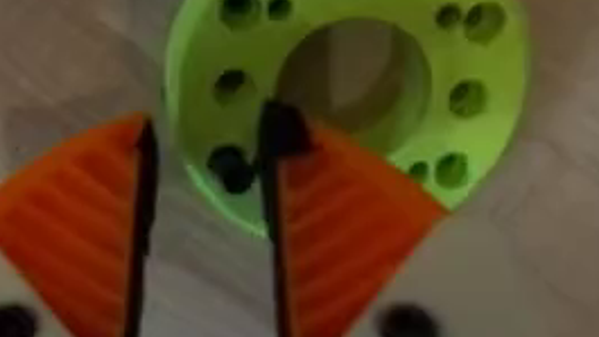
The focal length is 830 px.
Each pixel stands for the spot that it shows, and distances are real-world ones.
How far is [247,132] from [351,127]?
0.030 metres

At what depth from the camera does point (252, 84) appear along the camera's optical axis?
0.691 ft

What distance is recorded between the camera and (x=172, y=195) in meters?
0.224

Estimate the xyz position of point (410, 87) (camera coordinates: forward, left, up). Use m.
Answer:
(0.215, -0.028, 0.021)

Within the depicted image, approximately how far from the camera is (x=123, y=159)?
17.8cm

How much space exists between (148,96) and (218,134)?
0.021 m

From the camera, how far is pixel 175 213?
8.88 inches

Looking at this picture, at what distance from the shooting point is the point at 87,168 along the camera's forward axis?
17.5cm

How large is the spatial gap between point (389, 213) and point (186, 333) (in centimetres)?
9.5

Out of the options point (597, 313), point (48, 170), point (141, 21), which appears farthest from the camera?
point (597, 313)

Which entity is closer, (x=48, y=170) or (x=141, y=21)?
(x=48, y=170)

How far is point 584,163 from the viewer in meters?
0.243

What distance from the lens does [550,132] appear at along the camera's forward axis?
0.779 feet

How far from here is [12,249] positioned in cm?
15.9

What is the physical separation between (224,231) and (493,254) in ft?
0.298

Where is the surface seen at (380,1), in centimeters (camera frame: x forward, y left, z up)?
(19.3, -1.8, 3.9)

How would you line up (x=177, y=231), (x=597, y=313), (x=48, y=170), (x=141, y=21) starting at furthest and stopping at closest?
1. (x=597, y=313)
2. (x=177, y=231)
3. (x=141, y=21)
4. (x=48, y=170)

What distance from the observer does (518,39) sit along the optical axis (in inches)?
8.05

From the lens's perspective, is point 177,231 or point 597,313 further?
point 597,313

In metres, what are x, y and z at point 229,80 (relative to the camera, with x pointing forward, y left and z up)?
(0.210, 0.018, 0.023)

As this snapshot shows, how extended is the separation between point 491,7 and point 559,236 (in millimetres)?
81

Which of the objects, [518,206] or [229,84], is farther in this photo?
[518,206]
